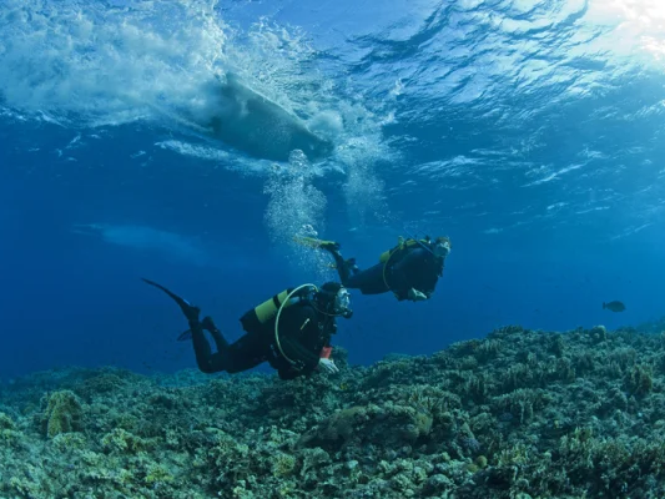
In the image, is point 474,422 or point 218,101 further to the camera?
point 218,101

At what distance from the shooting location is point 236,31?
42.2 ft

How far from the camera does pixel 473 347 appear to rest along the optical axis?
34.7 ft

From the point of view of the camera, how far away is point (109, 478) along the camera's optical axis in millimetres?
4144

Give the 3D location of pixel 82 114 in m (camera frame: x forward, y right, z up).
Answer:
(18.97, -10.79, 5.86)

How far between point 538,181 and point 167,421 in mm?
27943

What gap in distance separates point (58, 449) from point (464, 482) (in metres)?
4.92

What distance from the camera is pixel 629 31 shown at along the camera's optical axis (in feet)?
44.8

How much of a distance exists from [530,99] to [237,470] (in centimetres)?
1806

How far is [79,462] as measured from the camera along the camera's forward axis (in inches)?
191

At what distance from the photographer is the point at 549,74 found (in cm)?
1584

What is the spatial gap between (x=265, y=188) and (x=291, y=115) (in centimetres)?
1147

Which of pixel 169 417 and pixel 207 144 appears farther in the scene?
pixel 207 144

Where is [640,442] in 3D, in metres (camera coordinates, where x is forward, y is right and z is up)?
(4.35, 3.12, -1.95)

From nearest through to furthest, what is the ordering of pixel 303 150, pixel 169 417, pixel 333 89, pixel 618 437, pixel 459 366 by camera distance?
1. pixel 618 437
2. pixel 169 417
3. pixel 459 366
4. pixel 333 89
5. pixel 303 150

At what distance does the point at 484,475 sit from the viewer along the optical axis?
143 inches

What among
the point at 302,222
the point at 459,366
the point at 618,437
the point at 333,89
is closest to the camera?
the point at 618,437

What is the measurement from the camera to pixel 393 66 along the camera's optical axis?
14.7 m

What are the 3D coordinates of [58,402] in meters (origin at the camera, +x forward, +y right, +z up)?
(6.80, -4.25, -2.37)

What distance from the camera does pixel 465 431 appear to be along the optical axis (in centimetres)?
551

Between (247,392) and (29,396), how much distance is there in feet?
30.4

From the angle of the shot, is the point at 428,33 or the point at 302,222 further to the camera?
the point at 302,222

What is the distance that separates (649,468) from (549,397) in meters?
3.04
